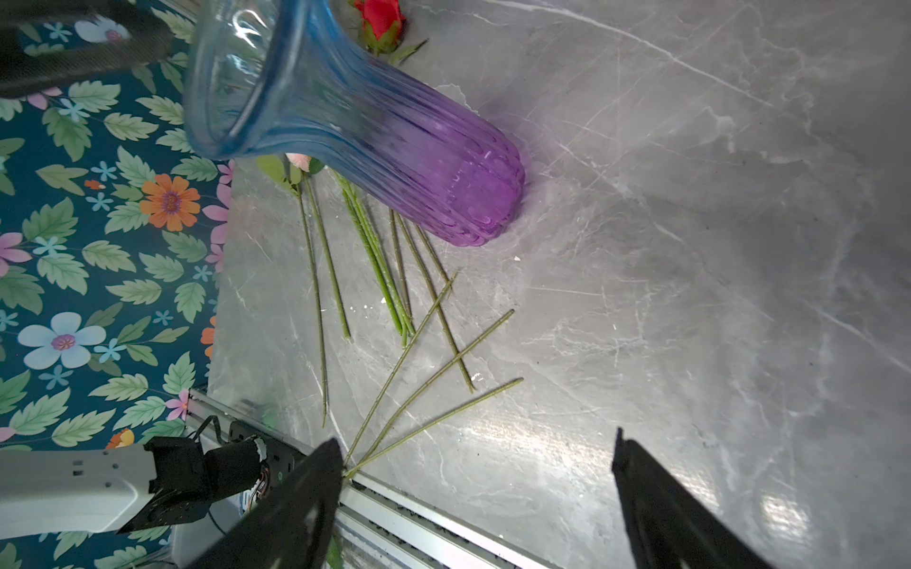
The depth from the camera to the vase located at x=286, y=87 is 13.5 cm.
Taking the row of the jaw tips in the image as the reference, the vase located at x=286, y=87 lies above it.
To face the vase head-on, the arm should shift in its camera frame up.
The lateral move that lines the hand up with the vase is 7.9 cm left.
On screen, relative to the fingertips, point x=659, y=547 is lower.
